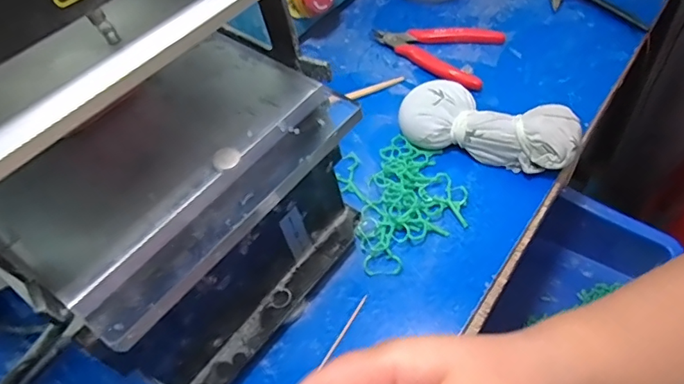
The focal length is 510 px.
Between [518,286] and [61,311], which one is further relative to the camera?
[518,286]

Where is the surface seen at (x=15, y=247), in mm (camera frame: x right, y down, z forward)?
(-124, 21, 225)

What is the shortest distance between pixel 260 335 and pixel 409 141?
0.582 ft

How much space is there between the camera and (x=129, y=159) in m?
0.233

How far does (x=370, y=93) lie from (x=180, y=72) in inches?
8.29

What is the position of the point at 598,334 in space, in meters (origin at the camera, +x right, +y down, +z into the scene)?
(0.123, 0.069, 0.231)

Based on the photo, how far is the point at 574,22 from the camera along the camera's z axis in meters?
0.465

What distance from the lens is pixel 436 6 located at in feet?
1.666

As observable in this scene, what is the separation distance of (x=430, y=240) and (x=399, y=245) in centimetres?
2.2

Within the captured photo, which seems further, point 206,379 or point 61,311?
point 206,379

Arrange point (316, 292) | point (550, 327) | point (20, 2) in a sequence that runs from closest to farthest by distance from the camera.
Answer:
1. point (20, 2)
2. point (550, 327)
3. point (316, 292)

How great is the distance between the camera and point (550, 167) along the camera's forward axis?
35.6cm

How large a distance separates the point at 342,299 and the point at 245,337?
0.208 feet

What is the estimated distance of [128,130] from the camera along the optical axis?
0.813ft

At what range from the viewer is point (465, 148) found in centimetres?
38.4

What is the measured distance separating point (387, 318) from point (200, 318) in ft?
0.372

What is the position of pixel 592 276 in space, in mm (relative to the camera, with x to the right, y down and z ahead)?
(238, 81, 456)

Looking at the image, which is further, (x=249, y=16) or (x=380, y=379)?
(x=249, y=16)

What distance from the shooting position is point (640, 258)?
421mm

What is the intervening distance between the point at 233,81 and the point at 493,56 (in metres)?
0.281

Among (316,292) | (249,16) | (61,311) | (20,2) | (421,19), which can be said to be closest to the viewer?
(20,2)

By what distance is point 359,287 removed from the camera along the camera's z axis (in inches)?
13.80

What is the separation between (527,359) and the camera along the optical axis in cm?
21.3
